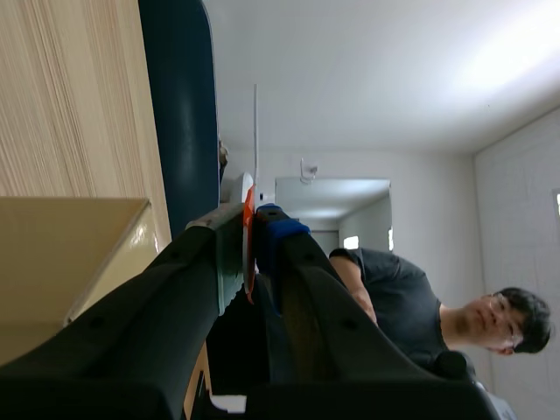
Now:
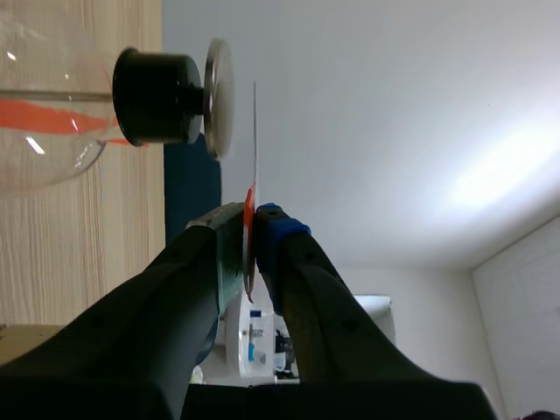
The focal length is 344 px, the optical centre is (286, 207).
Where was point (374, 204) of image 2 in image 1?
[381, 82]
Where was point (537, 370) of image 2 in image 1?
[519, 246]
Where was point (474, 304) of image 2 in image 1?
[471, 187]
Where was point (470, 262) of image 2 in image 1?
[473, 147]
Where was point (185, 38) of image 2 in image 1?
out of view
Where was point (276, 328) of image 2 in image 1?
hidden
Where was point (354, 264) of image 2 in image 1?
[356, 148]
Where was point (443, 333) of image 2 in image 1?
[437, 215]
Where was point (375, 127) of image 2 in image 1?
out of view
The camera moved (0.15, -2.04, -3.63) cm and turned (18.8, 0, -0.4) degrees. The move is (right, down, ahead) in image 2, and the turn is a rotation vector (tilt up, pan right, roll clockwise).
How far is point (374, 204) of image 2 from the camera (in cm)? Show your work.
Match in image 1: (381, 82)
Lens distortion: small
Corrected for the turn = (381, 82) rotated by (-18.8, 0, 0.4) degrees = (376, 201)
Disparity in y = 201 − 204 = -3 px, too small to triangulate
Estimated depth ≈ 191.6 cm
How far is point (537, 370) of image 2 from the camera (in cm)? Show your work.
Match in image 1: (519, 246)
Lens distortion: small
Corrected for the turn = (519, 246) rotated by (-18.8, 0, 0.4) degrees = (541, 371)
Disparity in x = 541 − 537 = 4 px, too small to triangulate
Estimated depth ≈ 208.9 cm
